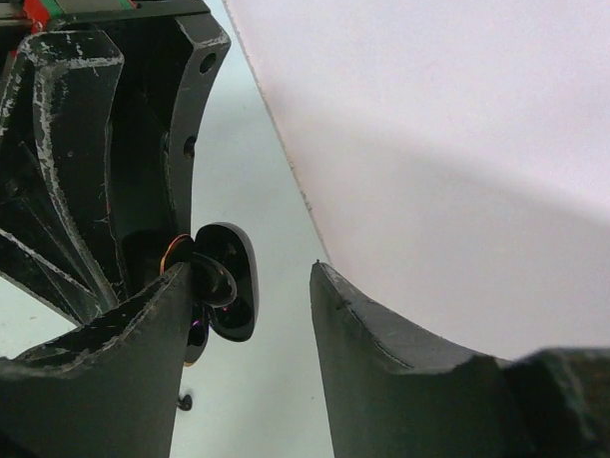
Prompt: What's the distance between the gripper's fingertips and the open lid located at 243,269?
Response: 0.4 centimetres

